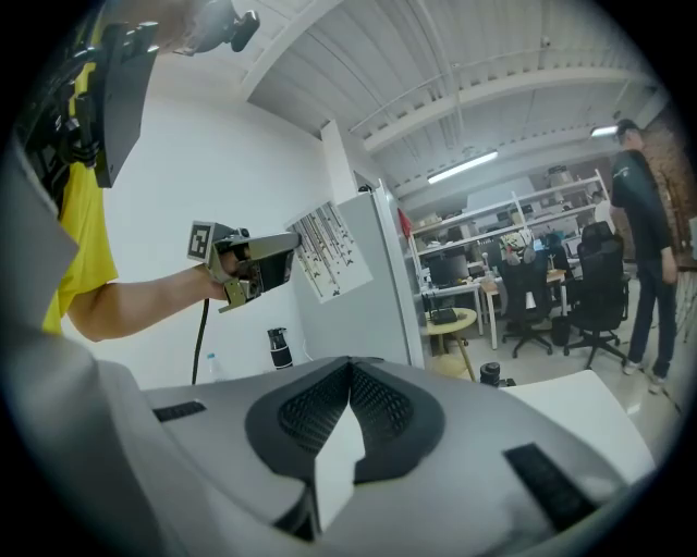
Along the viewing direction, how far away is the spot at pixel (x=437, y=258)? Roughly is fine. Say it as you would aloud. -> Eleven feet.
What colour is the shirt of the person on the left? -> Yellow
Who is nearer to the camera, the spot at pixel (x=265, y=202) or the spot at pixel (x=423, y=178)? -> The spot at pixel (x=265, y=202).
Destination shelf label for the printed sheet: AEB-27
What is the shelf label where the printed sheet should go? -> AEB-27
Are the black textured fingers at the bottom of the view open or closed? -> Slightly open, with the tips together
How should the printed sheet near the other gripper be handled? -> Gently, by its edge, without creasing it
